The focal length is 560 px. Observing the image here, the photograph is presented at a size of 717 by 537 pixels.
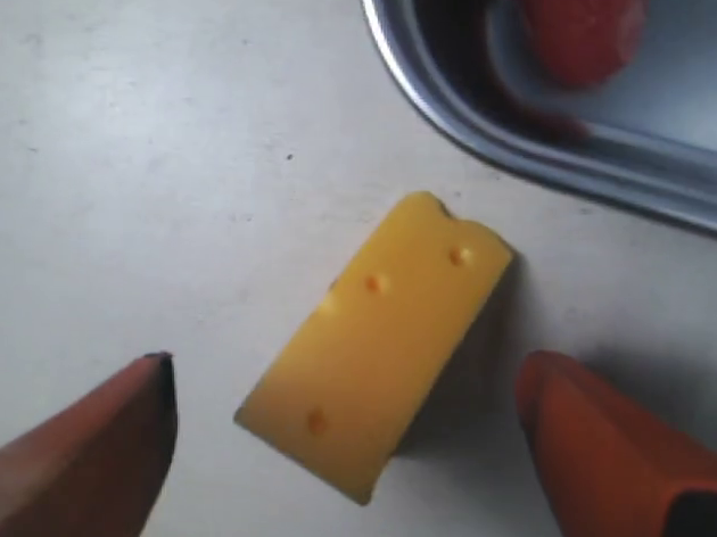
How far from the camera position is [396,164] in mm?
148

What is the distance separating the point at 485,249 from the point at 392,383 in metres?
0.041

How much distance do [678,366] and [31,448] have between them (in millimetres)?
133

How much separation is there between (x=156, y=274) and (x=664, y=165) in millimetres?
141

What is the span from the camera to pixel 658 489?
7.6 centimetres

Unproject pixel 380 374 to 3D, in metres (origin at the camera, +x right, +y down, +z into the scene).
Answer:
(0.005, 0.023, 0.122)

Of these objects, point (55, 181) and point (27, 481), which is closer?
point (27, 481)

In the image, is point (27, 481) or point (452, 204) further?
point (452, 204)

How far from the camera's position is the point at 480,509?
0.152 metres

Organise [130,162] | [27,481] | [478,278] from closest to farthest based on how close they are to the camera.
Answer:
[27,481] < [478,278] < [130,162]

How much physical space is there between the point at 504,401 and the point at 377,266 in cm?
5.0

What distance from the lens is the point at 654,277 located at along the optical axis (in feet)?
0.438

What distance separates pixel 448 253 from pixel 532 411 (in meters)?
0.040

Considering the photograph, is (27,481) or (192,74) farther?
(192,74)

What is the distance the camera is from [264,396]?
119mm

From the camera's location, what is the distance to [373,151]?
0.149 metres

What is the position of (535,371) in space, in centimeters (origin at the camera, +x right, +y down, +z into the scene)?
(3.7, 2.2, 11.9)

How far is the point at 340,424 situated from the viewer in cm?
11.8

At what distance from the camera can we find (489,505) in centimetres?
15.1

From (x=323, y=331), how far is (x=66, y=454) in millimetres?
58

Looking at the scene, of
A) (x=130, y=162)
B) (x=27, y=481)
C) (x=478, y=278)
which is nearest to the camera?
(x=27, y=481)

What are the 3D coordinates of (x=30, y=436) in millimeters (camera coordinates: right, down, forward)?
(-48, 25, 84)

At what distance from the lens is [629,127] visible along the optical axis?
12.8cm
